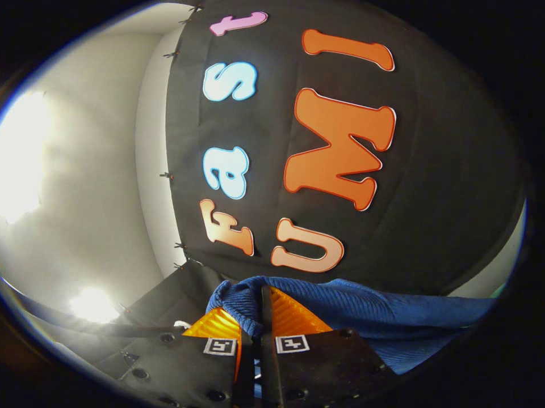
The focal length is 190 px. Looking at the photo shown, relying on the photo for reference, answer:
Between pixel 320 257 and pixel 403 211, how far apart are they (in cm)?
42.0

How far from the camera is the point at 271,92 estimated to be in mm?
527

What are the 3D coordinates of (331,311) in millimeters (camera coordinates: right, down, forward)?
(57, 109, 132)

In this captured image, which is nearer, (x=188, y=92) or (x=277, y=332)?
(x=277, y=332)

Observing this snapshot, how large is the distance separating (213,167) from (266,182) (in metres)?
0.253

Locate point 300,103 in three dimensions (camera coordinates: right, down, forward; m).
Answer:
(0.103, -0.376, 0.516)

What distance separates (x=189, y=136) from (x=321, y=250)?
2.695 ft

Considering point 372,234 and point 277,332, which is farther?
point 372,234

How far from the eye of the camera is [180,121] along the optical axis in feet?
2.279

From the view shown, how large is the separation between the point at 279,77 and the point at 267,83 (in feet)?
0.172

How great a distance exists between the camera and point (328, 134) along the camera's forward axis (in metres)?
0.534

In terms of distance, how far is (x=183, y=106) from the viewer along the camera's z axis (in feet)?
2.128

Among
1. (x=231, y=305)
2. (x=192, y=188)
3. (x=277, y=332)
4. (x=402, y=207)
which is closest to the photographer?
(x=277, y=332)

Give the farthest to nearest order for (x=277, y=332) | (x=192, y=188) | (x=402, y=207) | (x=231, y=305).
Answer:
1. (x=192, y=188)
2. (x=402, y=207)
3. (x=231, y=305)
4. (x=277, y=332)

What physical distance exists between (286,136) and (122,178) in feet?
4.754

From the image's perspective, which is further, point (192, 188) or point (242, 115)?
point (192, 188)

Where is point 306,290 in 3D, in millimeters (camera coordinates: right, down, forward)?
(32, 86, 142)

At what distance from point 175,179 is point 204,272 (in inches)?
28.12

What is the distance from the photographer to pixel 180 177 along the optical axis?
86.4 centimetres

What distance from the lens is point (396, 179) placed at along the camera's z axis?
512 millimetres

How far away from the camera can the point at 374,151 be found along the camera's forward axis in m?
0.504

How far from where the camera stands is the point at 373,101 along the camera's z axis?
0.427m

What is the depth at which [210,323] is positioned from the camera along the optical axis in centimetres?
7.8
